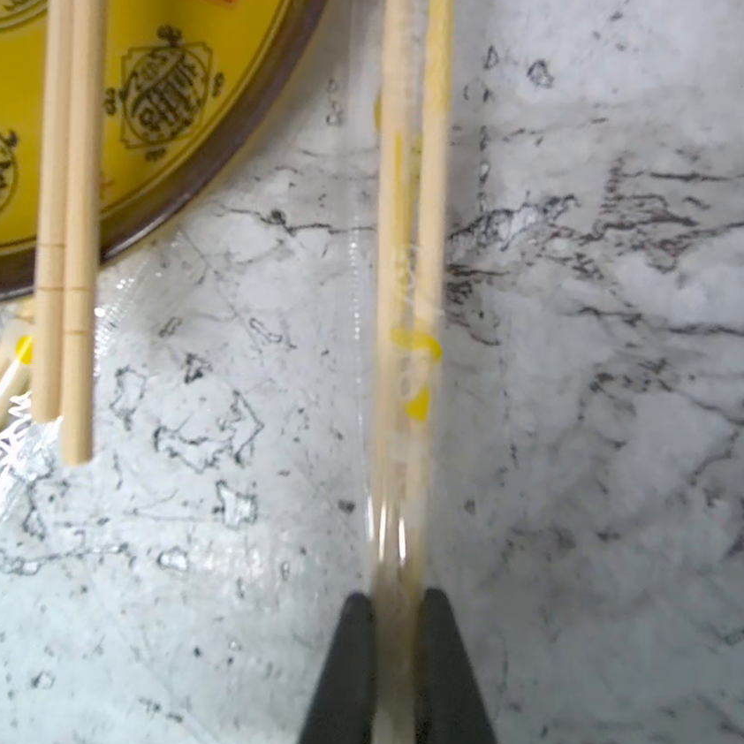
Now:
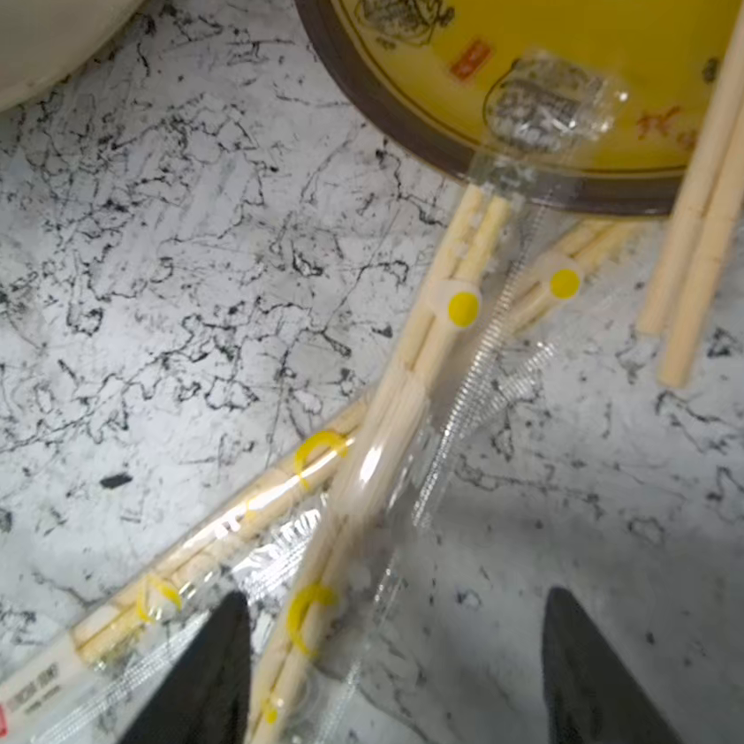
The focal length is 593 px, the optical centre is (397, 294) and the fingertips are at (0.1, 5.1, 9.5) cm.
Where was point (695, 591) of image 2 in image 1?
[223, 597]
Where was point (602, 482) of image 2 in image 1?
[126, 529]
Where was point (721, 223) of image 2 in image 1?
[73, 295]
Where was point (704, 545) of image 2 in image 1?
[220, 555]
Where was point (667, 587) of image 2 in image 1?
[200, 602]
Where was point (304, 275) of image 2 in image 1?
out of view
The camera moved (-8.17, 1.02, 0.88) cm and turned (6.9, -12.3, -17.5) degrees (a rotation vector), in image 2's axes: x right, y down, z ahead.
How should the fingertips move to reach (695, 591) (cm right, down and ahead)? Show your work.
Same point in image 1: (223, 597)
Lens distortion: small
Corrected for the turn = (223, 597) rotated by (-6.9, 12.3, 17.5) degrees = (253, 622)
Shift in x = 253 - 695 = -442 px
Pixels from centre = 253 - 397 = -144 px
Depth = (focal length * move right - pixels from centre * move ahead) / shift = (593 * (-8.17) - (-144) * 0.88) / (-442) = (-4844.81 - (-126.72)) / (-442) = -4718.09 / (-442) = 10.7 cm
Right of the camera ≈ 5.4 cm
Down from the camera ≈ 5.0 cm
Offset = (right, down, depth) - fingertips = (5.4, 5.0, 10.7) - (0.1, 5.1, 9.5) = (5.3, -0.1, 1.2) cm
Between the fingers? no
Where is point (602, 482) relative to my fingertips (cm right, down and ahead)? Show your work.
Same point in image 1: (126, 529)
Lens distortion: small
Corrected for the turn = (126, 529) rotated by (-6.9, 12.3, 17.5) degrees = (193, 519)
Shift in x = 193 - 602 = -409 px
Pixels from centre = 193 - 397 = -204 px
Depth = (focal length * move right - pixels from centre * move ahead) / shift = (593 * (-8.17) - (-204) * 0.88) / (-409) = (-4844.81 - (-179.52)) / (-409) = -4665.29 / (-409) = 11.4 cm
Right of the camera ≈ 3.9 cm
Down from the camera ≈ 3.4 cm
Offset = (right, down, depth) - fingertips = (3.9, 3.4, 11.4) - (0.1, 5.1, 9.5) = (3.8, -1.7, 1.9) cm
Between the fingers? no
